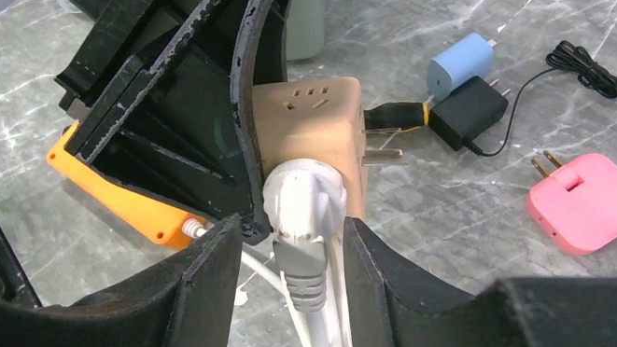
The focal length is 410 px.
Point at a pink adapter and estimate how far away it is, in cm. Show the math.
Pixel: (588, 202)
Edge pixels: (544, 229), (615, 164)
Apparent span = √((615 - 544)² + (229 - 164)²) = 96 px
True span ≈ 6.8 cm
Depth = focal length · true span / apparent span = 410 · 6.8 / 96 = 29.0 cm
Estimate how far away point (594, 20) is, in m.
0.349
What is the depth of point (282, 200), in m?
0.148
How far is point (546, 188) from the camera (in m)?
0.284
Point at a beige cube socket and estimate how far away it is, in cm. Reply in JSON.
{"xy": [308, 112], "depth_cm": 16.6}
